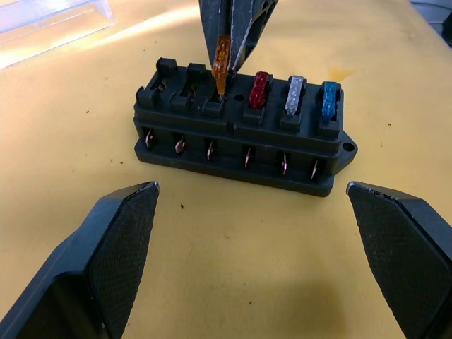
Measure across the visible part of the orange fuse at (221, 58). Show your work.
Real size ≈ 2.2 cm
Endpoints: (217, 90), (224, 35)
Size in pixels = sqrt((224 - 217)^2 + (90 - 35)^2) = 55 px
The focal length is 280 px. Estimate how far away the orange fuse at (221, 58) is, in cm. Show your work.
Distance from the camera = focal length * real size / size in pixels = 280 * 2.2 / 55 = 11.2 cm
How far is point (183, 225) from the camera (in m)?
0.121
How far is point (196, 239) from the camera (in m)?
0.117
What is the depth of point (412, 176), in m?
0.127
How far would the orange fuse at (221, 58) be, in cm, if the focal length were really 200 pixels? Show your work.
Distance from the camera = focal length * real size / size in pixels = 200 * 2.2 / 55 = 8.0 cm
